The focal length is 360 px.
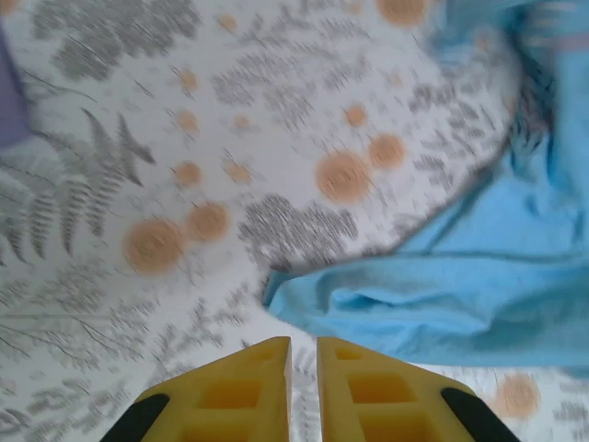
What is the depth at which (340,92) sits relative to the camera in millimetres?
290

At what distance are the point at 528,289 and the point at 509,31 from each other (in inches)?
8.95

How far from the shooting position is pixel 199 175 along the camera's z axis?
0.872 ft

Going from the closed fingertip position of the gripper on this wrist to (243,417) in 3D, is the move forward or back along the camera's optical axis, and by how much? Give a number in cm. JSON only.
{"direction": "back", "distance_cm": 3.6}

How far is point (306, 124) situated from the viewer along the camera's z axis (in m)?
0.281

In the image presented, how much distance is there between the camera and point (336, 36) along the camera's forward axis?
0.302m

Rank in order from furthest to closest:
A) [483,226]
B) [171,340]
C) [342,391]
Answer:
[483,226] > [171,340] > [342,391]

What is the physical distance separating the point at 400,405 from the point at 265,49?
11.59 inches

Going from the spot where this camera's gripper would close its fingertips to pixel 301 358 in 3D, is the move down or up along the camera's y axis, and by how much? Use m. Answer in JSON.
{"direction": "down", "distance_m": 0.059}

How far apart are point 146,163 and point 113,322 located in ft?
0.375

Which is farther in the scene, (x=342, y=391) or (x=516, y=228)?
(x=516, y=228)

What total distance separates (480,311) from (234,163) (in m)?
0.212

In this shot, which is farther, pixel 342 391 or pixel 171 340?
pixel 171 340

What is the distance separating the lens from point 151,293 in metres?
0.245

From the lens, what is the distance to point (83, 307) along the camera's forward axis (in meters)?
0.239

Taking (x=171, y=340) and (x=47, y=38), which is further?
(x=47, y=38)

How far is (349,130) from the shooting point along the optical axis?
0.283 m

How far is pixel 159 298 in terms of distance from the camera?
0.244 metres

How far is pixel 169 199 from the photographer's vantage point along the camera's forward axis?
0.260m

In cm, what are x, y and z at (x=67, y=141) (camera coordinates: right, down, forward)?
(-17.1, -6.0, 26.4)

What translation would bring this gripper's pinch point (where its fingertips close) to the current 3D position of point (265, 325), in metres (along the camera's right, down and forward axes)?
(-0.024, 0.037, 0.152)

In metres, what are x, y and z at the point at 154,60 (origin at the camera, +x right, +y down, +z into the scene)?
(-0.115, -0.129, 0.284)

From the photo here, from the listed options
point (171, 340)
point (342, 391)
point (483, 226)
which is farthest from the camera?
point (483, 226)

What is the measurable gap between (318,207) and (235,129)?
0.088m

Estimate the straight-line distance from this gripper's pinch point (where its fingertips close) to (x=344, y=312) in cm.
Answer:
15.6

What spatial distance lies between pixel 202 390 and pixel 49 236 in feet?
0.780

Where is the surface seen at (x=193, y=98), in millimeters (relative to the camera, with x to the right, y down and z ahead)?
(-81, -96, 279)
